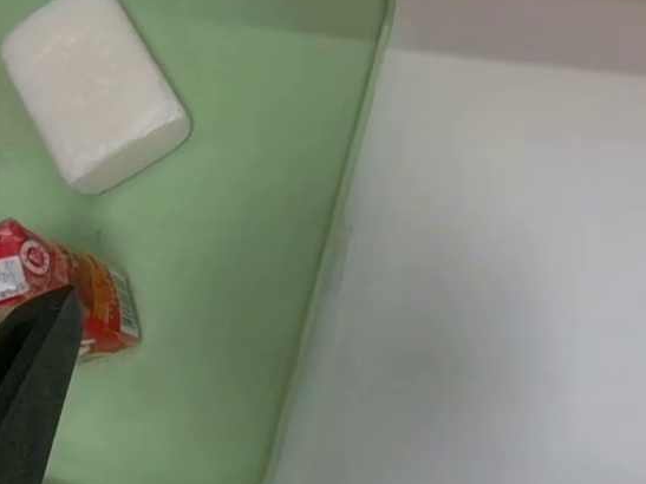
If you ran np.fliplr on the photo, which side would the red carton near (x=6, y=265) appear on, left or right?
right
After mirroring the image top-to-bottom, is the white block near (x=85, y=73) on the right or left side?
left
